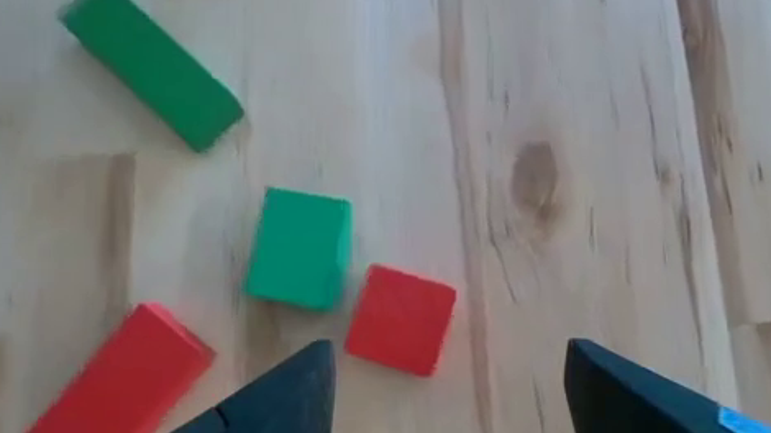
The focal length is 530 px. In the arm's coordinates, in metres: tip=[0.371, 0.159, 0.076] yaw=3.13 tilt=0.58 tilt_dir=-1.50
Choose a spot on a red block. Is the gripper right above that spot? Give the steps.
Red block: pixel (404, 309)
Where the gripper would land: (447, 373)
Gap right in the image ≈ -0.014 m
Gap up in the image ≈ 0.019 m
Image right, in the arm's axes = (cos(yaw), sin(yaw)) = (cos(3.13), sin(3.13)) = (-1.000, 0.012)
Image up, in the arm's axes = (-sin(yaw), cos(yaw)) = (-0.012, -1.000)
Move = gap right × image right + gap up × image up = -0.014 × (-1.000, 0.012) + 0.019 × (-0.012, -1.000) = (0.014, -0.019) m
New position = tip + move = (0.371, 0.159) + (0.014, -0.019) = (0.385, 0.140) m
Length of the move = √(0.014² + (-0.019)²) = 0.024 m
Lined up (within 0.02 m)? 0.024 ≥ 0.02, so no
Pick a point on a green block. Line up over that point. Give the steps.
Green block: pixel (123, 38)
Where the gripper would land: (447, 373)
Gap right in the image ≈ -0.122 m
Gap up in the image ≈ 0.124 m
Image right, in the arm's axes = (cos(yaw), sin(yaw)) = (cos(3.13), sin(3.13)) = (-1.000, 0.012)
Image up, in the arm's axes = (-sin(yaw), cos(yaw)) = (-0.012, -1.000)
Move = gap right × image right + gap up × image up = -0.122 × (-1.000, 0.012) + 0.124 × (-0.012, -1.000) = (0.121, -0.125) m
New position = tip + move = (0.371, 0.159) + (0.121, -0.125) = (0.492, 0.034) m
Length of the move = √(0.121² + (-0.125)²) = 0.174 m
Already lined up (within 0.02 m)? 0.174 ≥ 0.02, so no
